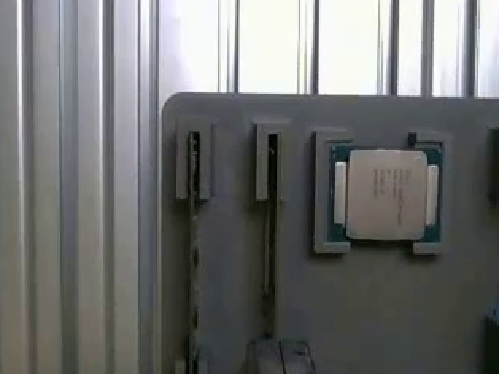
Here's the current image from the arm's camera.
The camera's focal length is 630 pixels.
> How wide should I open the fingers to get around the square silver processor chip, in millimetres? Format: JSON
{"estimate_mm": 38}
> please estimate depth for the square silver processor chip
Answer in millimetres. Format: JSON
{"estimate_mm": 293}
